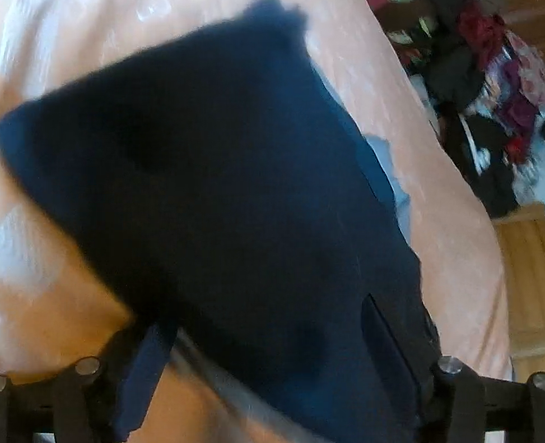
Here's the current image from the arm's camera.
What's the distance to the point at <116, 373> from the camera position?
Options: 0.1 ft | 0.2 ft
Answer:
0.2 ft
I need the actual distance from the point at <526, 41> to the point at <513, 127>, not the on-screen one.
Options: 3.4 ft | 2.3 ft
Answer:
2.3 ft
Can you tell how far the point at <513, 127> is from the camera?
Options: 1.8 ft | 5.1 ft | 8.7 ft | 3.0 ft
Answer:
5.1 ft
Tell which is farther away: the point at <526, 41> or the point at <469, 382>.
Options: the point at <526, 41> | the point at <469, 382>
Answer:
the point at <526, 41>
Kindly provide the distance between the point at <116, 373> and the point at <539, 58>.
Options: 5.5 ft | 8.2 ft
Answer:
8.2 ft
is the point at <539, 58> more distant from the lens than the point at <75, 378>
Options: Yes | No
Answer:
Yes
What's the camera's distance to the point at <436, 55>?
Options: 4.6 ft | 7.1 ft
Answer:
4.6 ft
